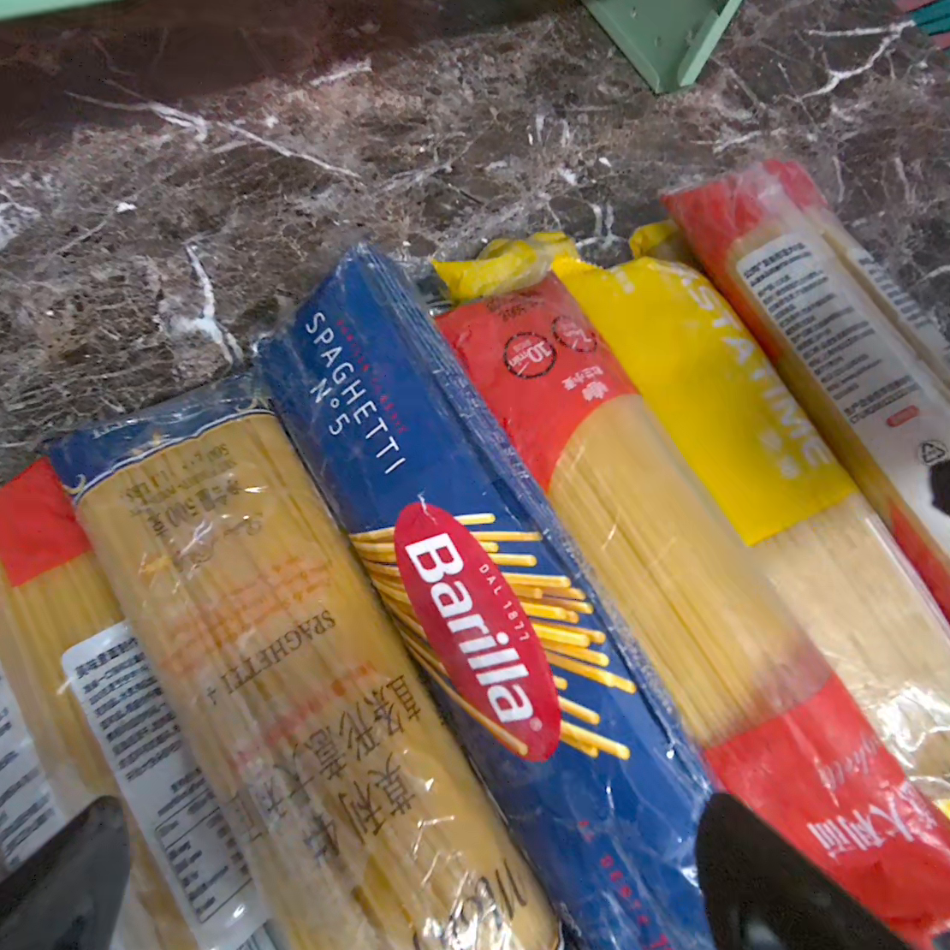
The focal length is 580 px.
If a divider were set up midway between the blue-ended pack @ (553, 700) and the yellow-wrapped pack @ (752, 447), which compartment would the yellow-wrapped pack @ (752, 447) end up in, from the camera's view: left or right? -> right
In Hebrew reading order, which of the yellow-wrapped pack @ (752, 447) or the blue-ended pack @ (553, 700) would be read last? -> the blue-ended pack
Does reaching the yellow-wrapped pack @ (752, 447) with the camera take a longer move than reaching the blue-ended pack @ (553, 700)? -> yes
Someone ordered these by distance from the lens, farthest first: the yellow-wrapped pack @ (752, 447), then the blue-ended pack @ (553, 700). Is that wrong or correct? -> correct
